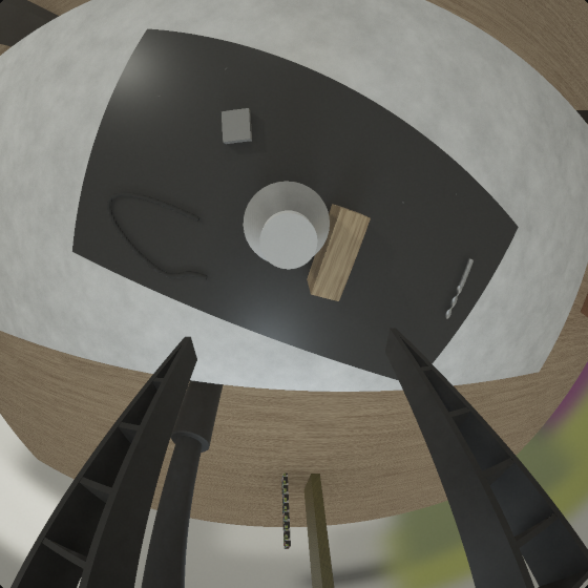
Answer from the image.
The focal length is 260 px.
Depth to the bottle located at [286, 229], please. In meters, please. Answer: Its depth is about 0.128 m.
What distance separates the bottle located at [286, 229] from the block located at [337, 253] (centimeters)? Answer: My estimate is 15.6 cm.
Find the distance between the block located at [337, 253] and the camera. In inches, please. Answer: About 10.8 in from the camera.
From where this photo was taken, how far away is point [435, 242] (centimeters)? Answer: 32.2 cm.
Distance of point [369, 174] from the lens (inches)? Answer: Roughly 11.2 in.
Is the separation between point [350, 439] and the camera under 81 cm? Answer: No
